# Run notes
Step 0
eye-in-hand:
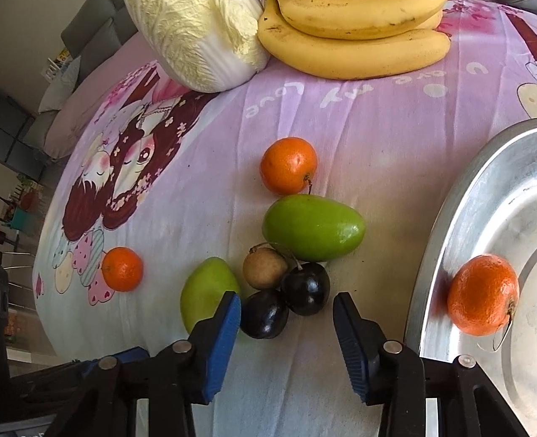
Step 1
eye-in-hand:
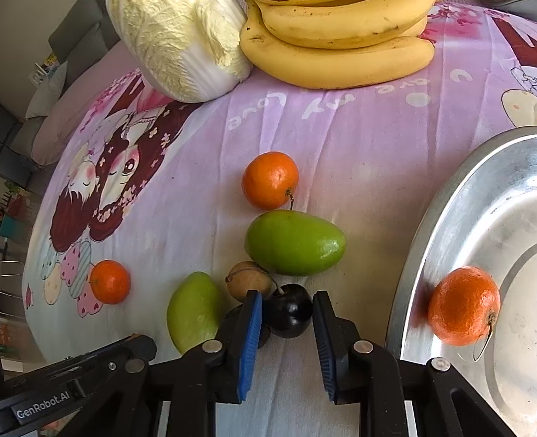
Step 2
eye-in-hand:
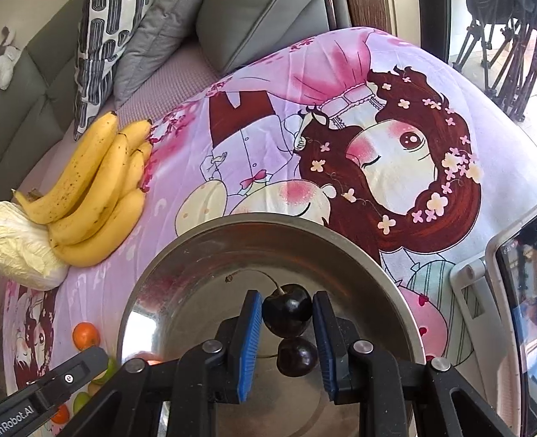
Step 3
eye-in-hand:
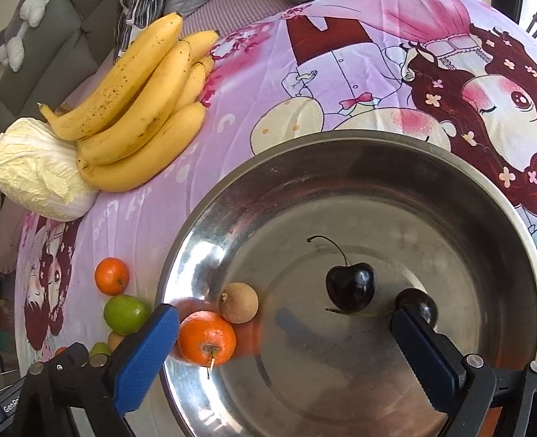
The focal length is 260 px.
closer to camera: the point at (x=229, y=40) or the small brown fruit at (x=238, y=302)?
the small brown fruit at (x=238, y=302)
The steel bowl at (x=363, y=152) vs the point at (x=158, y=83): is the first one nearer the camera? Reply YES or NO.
YES
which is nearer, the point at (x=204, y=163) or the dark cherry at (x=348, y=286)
the dark cherry at (x=348, y=286)
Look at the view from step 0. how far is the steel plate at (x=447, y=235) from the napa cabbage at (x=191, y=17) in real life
0.214 m
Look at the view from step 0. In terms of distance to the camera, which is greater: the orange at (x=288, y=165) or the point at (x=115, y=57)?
the point at (x=115, y=57)
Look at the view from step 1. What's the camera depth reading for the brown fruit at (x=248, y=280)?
0.140 m
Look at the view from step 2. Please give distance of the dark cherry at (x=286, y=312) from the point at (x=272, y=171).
0.139 m
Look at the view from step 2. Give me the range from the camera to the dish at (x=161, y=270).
0.197 m
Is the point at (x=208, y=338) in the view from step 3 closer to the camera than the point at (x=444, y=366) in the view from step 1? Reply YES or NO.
NO
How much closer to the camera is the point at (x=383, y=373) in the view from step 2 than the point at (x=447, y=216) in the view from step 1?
0.037 m
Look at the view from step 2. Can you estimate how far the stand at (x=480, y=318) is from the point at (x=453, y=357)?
0.032 m
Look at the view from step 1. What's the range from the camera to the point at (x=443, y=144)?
0.129 m
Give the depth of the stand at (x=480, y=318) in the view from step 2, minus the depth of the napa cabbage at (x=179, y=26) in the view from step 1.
-0.028 m
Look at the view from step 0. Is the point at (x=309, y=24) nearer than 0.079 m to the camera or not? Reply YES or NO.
NO
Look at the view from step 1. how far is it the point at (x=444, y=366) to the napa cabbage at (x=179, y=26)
0.242 m
